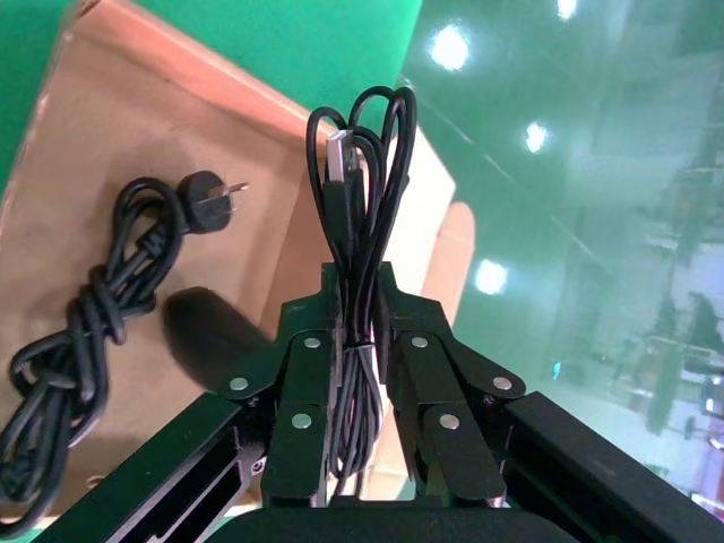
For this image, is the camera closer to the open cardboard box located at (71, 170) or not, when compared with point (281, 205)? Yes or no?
Yes
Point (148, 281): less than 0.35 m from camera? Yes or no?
Yes
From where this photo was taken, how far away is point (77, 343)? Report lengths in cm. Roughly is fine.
Somewhere near 22 cm.
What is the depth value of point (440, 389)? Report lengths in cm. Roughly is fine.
Its depth is about 10 cm.
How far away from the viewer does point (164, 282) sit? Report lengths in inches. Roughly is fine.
Roughly 11 in.
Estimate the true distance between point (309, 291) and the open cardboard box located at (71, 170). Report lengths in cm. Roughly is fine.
About 16 cm apart.
